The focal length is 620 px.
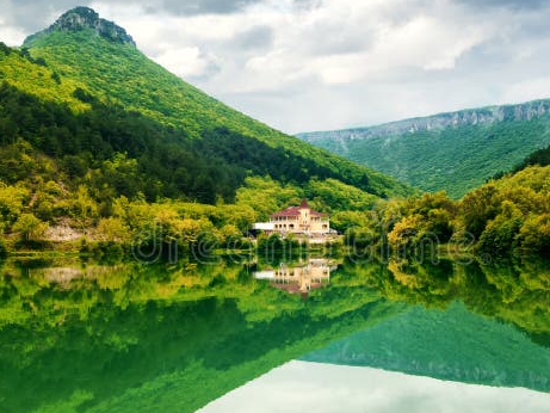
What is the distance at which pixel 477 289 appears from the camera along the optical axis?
34521 millimetres

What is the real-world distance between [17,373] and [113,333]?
237 inches

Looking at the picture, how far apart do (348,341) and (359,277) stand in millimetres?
28605

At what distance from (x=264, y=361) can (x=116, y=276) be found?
33954 millimetres

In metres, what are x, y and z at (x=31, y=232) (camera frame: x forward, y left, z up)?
(79.52, 30.46, -3.31)

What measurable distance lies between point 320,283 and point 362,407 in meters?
35.2

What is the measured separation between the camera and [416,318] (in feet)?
85.8

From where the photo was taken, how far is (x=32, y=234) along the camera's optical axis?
263 ft

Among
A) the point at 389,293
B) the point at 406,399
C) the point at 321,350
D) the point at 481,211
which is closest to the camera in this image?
the point at 406,399

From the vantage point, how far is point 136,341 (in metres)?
20.7

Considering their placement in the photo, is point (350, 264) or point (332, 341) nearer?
point (332, 341)

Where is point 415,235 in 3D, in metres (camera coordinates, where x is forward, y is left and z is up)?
(77.66, -17.98, -3.76)

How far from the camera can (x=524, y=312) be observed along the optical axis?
24640mm

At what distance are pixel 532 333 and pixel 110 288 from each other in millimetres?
27107

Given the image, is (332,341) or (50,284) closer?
(332,341)

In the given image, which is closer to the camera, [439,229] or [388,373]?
[388,373]

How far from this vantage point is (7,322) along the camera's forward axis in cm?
2457

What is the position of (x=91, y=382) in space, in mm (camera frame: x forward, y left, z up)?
(15325, 4499, -4340)

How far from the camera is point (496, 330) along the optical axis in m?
21.3

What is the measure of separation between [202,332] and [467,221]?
5650 cm

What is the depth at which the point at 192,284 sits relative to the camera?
42.8 metres

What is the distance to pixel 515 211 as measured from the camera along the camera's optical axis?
68.4 meters

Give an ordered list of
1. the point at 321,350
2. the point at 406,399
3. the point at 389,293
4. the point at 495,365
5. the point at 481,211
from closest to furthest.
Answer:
the point at 406,399 → the point at 495,365 → the point at 321,350 → the point at 389,293 → the point at 481,211
